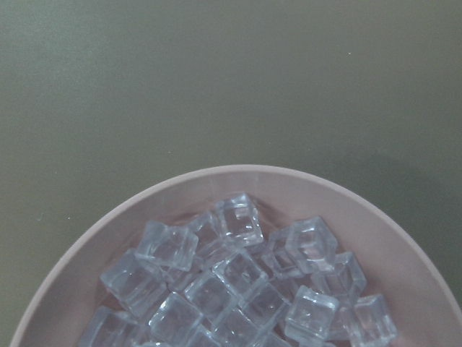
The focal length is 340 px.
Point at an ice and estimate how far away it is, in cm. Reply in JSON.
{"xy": [166, 246], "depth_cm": 17.7}
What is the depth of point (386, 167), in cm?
28.3
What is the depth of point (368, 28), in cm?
32.7
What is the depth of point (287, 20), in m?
0.318
